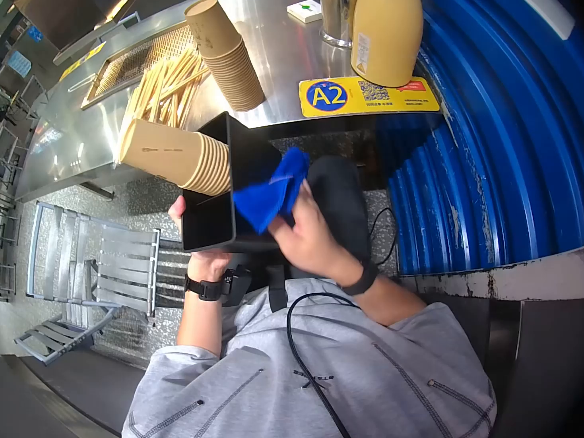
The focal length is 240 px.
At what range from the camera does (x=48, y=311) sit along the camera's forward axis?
107.2 centimetres

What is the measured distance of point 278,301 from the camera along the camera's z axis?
0.447 meters

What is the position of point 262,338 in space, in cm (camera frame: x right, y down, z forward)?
(-4.4, 19.8, 36.8)

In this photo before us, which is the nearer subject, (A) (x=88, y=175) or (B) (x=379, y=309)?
(B) (x=379, y=309)

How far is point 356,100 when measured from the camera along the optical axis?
43.2cm

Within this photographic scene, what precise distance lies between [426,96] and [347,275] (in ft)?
1.367

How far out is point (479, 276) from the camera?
1.134 feet

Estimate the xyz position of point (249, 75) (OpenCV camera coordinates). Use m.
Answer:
(-0.069, -0.259, 0.381)

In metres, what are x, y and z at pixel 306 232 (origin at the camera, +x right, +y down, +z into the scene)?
(0.017, 0.016, 0.284)

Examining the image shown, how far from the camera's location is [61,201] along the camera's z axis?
138.5cm

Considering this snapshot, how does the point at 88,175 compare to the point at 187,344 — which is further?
the point at 88,175

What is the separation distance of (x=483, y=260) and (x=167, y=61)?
84.6cm

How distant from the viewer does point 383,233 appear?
3.464 ft

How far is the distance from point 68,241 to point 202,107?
28.95 inches

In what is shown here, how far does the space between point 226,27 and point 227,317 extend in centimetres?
52.2

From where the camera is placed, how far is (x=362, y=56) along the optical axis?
392mm

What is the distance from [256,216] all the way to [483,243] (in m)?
0.408

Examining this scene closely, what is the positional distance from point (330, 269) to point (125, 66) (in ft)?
3.106

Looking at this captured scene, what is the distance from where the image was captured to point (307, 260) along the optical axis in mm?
294

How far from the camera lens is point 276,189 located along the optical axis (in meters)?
0.255
